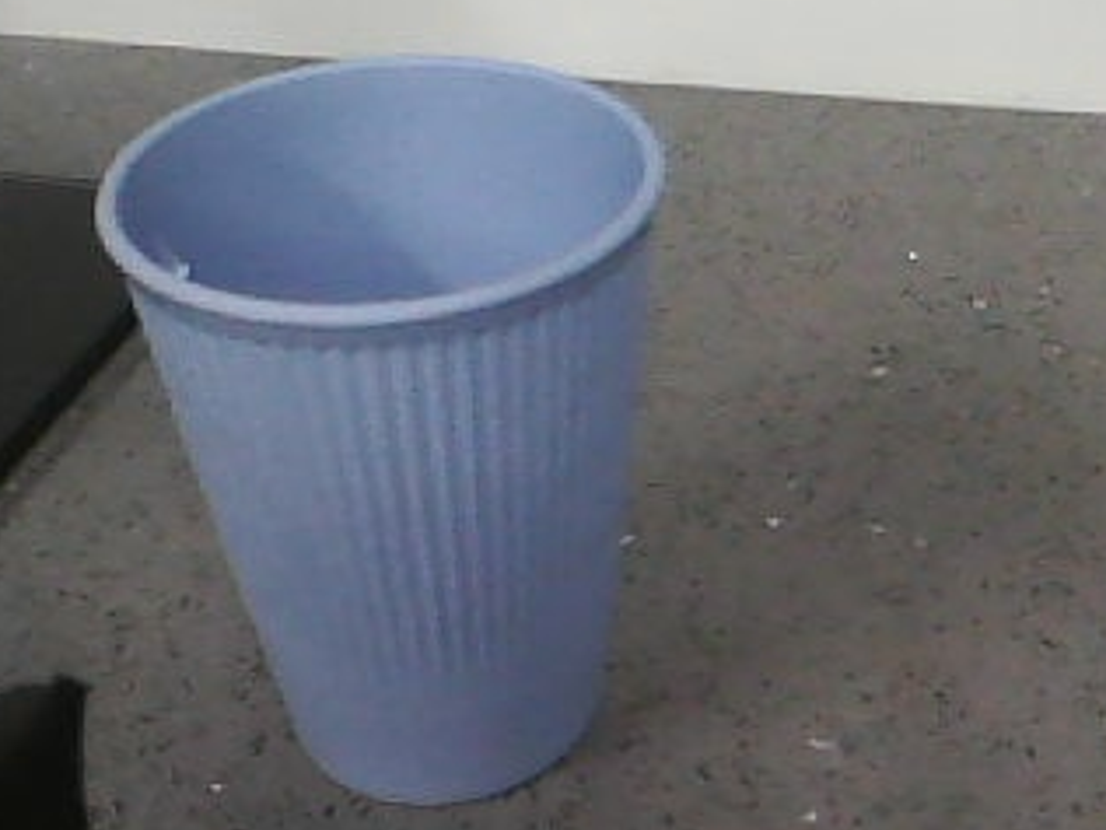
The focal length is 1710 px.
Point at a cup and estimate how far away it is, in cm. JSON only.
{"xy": [379, 260], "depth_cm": 29.3}
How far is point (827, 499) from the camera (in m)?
0.36
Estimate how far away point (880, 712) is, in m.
0.31
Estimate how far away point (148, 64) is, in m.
0.54
